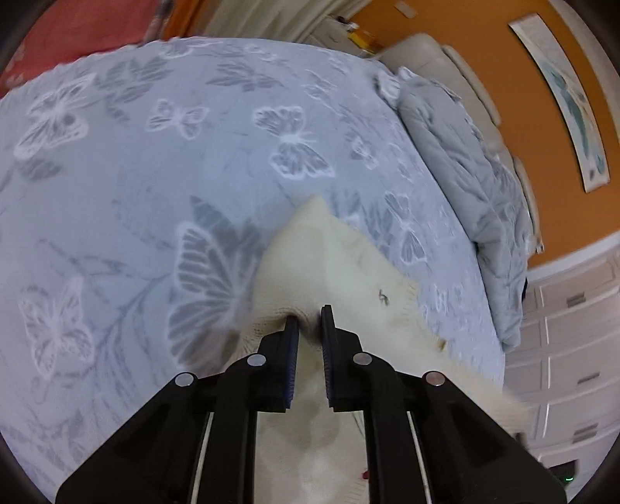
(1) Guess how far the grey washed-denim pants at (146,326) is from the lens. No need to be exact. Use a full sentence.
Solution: No grey washed-denim pants in view, so I can't say.
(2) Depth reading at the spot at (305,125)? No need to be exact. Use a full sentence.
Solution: The z-distance from the camera to the spot at (305,125) is 309 mm.
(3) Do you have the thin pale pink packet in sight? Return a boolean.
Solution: False
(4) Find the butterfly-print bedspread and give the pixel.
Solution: (155,163)
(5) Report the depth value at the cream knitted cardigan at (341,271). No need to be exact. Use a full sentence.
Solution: The cream knitted cardigan at (341,271) is at a depth of 243 mm.
